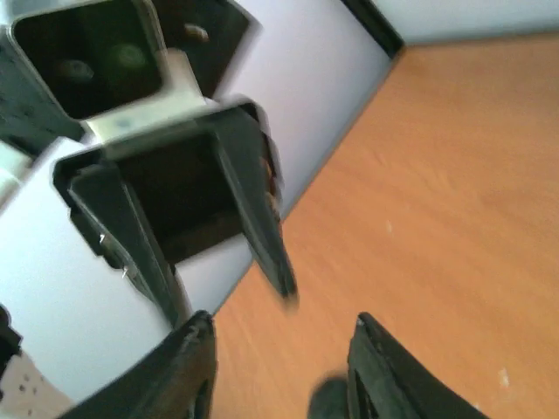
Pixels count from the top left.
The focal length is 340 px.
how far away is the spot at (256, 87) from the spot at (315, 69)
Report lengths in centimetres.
12.2

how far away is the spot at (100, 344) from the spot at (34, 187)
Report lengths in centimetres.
34.3

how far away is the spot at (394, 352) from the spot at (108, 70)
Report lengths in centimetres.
13.0

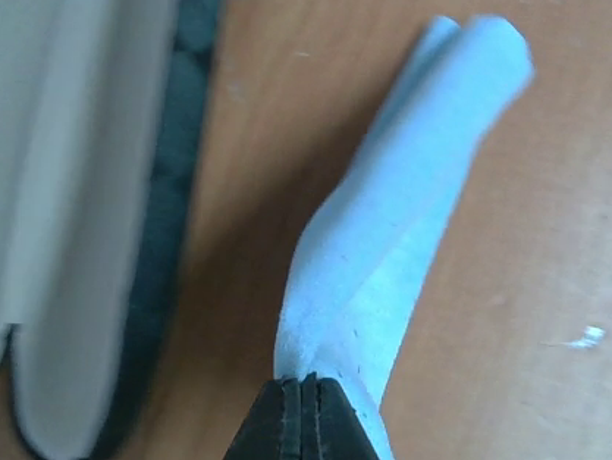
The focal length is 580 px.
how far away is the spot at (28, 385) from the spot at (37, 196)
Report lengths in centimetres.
5.0

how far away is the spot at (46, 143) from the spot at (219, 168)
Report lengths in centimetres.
4.9

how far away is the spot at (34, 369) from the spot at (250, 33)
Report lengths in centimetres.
11.0

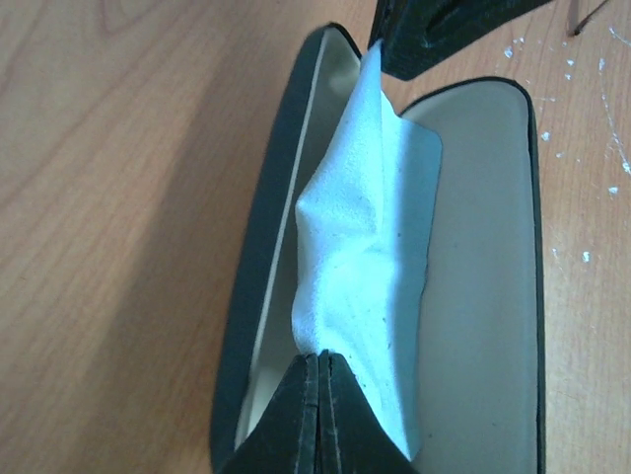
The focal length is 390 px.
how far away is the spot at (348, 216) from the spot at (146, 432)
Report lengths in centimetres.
9.6

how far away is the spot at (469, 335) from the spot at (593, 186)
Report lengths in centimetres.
14.1

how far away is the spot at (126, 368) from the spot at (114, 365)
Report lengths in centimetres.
0.4

